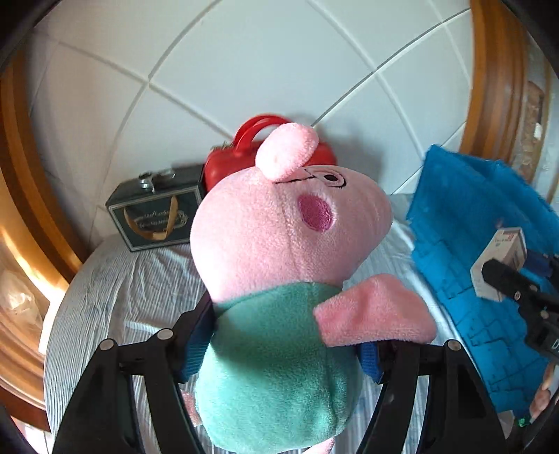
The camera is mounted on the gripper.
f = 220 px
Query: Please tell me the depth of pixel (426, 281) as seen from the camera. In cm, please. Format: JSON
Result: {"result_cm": 43.0}
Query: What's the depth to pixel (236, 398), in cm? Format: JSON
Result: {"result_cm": 6.6}
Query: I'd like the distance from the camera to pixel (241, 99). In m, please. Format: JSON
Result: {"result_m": 0.437}
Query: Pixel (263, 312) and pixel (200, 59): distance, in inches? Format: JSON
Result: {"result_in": 21.3}
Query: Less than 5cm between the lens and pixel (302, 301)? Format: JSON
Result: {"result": false}
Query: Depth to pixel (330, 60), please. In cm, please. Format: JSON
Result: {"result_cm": 39.5}
